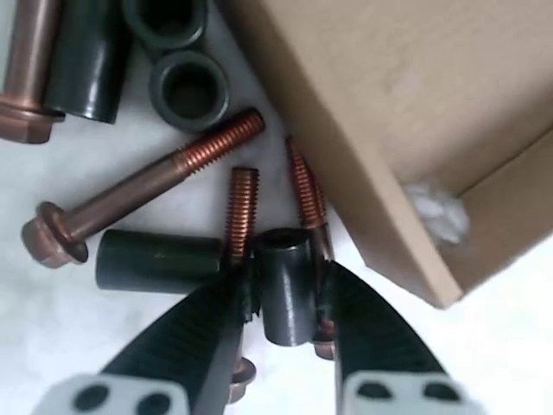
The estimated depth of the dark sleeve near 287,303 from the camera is 0.114 m.
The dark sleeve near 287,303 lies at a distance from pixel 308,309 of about 0.007 m.
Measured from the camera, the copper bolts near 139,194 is 0.105 m away.
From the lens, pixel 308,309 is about 0.116 m away.
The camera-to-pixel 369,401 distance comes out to 0.072 m.
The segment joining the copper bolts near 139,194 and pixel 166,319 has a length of 0.034 m.
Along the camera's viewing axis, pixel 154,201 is 0.120 m out.
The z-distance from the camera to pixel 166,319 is 0.096 m.
